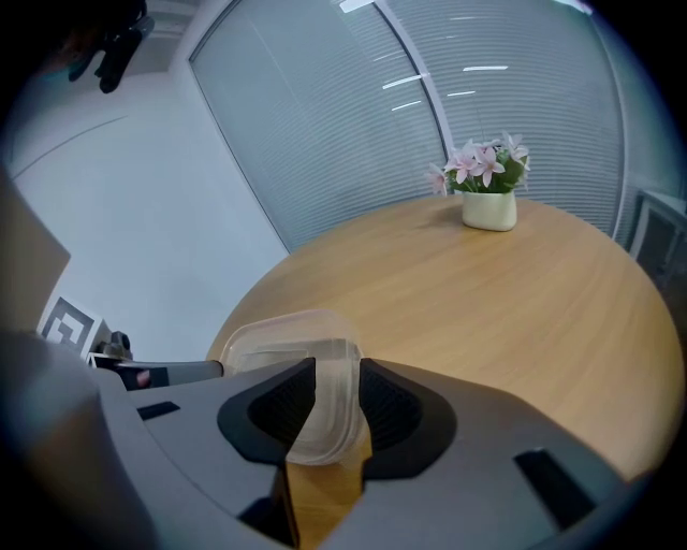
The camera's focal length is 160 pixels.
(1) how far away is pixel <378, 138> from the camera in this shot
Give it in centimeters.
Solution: 54.1 cm
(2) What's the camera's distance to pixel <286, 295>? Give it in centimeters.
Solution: 36.5 cm
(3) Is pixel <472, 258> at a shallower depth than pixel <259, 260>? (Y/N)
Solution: Y
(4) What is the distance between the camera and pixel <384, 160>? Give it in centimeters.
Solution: 59.2 cm
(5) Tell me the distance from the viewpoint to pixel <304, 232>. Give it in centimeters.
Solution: 98.2 cm
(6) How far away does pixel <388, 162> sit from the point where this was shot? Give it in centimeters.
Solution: 59.4 cm
